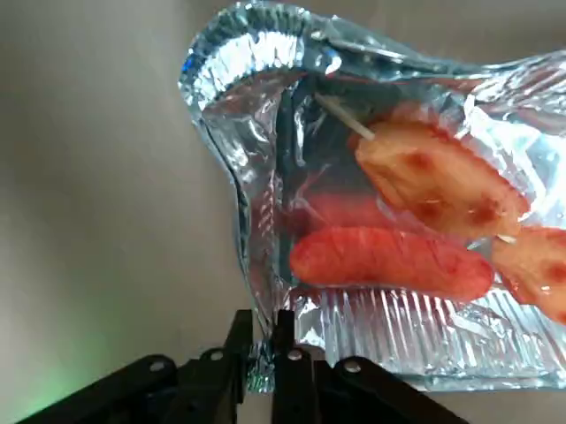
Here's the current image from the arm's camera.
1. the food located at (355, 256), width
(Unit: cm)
For the food located at (355, 256), the width is 2.5 cm.
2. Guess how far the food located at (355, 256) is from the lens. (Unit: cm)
Seen from the camera, the food located at (355, 256) lies at a depth of 15.1 cm.
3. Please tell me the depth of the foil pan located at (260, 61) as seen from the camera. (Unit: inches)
Relative to the camera, the foil pan located at (260, 61) sits at a depth of 3.9 in.
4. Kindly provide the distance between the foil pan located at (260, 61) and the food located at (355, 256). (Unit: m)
distance from the foil pan located at (260, 61) to the food located at (355, 256) is roughly 0.090 m
